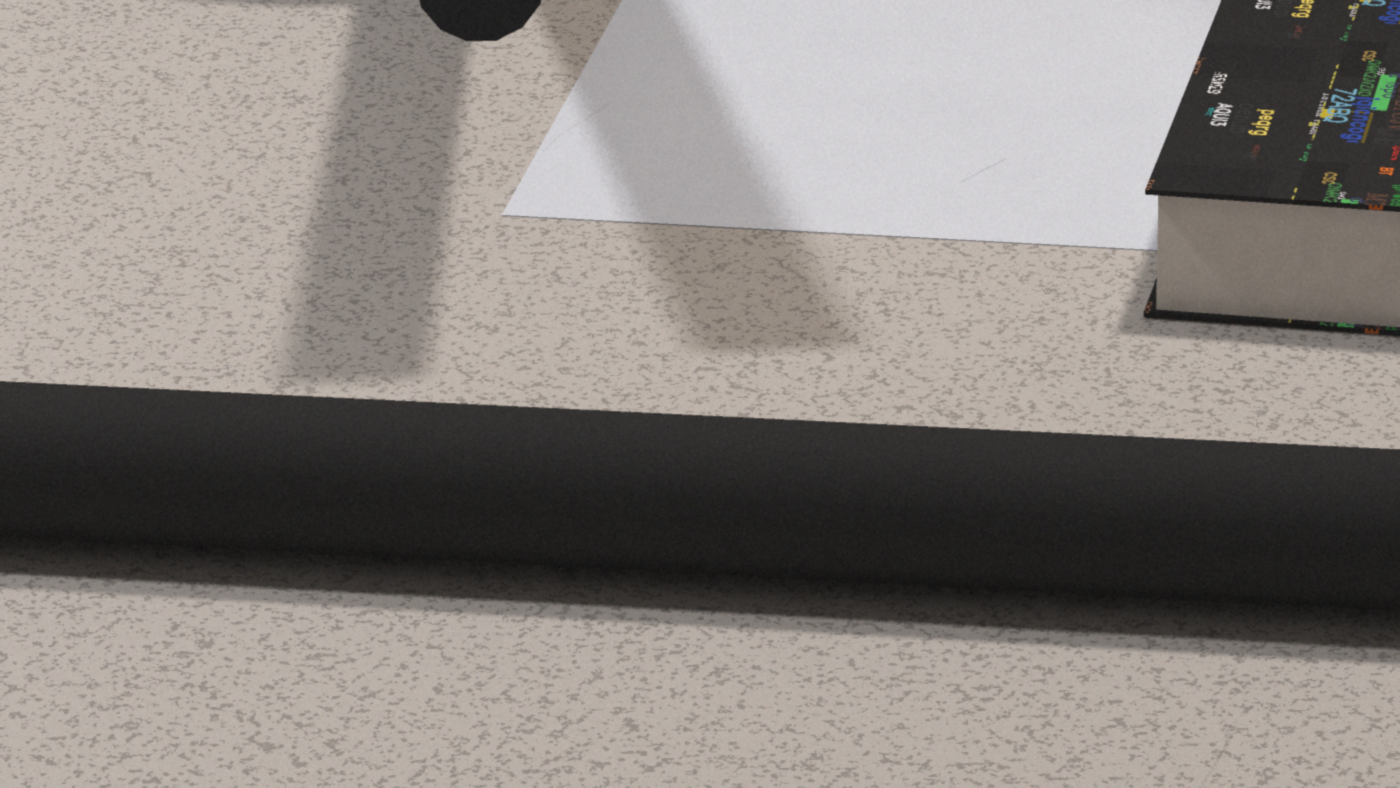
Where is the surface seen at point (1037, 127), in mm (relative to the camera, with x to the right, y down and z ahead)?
(63, -49, 1010)

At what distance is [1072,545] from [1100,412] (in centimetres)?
7.9

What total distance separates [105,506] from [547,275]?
0.132 metres

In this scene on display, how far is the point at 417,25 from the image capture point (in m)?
1.066

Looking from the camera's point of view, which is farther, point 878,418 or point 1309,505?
point 878,418

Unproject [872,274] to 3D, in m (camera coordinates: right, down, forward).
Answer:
(0.030, -0.021, 0.950)

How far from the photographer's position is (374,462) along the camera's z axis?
0.837 metres

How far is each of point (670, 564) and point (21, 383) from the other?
107 millimetres

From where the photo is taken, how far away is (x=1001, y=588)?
2.725 ft

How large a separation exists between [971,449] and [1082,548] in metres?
0.023

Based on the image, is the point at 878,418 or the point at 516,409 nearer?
the point at 516,409

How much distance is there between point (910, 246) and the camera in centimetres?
96.1

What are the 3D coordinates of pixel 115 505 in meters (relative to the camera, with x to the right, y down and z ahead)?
(-0.091, 0.017, 0.844)

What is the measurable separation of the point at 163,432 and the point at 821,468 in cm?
10.3

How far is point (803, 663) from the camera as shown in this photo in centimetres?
81.8

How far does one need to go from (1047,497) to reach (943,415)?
0.078 meters

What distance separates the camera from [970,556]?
82.5 centimetres

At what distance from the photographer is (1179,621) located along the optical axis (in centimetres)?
82.8

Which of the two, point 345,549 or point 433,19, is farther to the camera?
point 433,19

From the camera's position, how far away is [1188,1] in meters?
1.069

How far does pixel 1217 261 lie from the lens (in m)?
0.925
